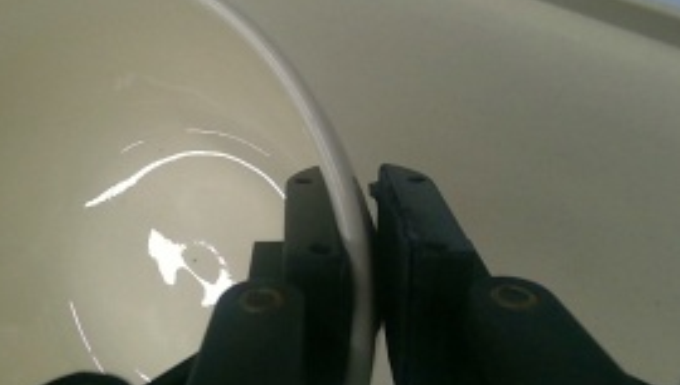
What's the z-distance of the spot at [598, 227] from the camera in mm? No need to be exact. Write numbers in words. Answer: two hundred five millimetres
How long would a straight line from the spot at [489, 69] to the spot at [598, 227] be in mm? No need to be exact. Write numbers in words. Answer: seventy-four millimetres
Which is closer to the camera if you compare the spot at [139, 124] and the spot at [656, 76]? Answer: the spot at [139, 124]
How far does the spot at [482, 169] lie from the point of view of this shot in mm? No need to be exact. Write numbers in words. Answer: two hundred twenty-two millimetres
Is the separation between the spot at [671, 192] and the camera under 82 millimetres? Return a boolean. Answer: false
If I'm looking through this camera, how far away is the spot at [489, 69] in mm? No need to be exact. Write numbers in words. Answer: two hundred twenty-four millimetres
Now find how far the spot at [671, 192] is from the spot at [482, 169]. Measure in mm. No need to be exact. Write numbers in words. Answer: sixty-five millimetres
